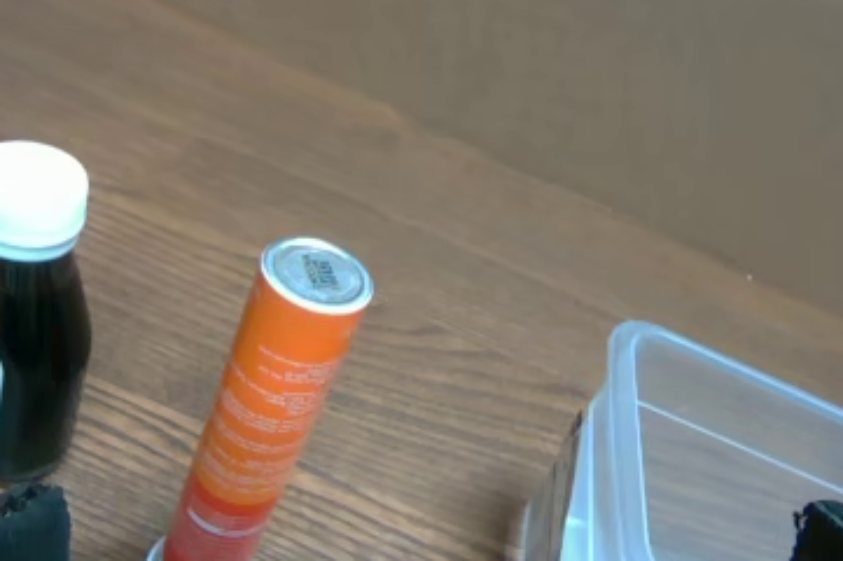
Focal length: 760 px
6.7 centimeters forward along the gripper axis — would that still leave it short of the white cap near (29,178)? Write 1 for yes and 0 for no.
1
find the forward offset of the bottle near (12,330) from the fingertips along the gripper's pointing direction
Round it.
The bottle near (12,330): 11 centimeters.
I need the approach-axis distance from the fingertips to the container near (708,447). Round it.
16 centimeters forward.
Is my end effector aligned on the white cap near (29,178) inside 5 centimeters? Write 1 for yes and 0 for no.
0
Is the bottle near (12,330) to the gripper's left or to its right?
Going by the photo, left.
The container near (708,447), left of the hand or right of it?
Hmm, right.
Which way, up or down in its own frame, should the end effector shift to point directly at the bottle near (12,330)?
Shift down.
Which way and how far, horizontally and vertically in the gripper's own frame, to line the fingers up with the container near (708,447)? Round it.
Shift 11 centimeters right and 12 centimeters down.
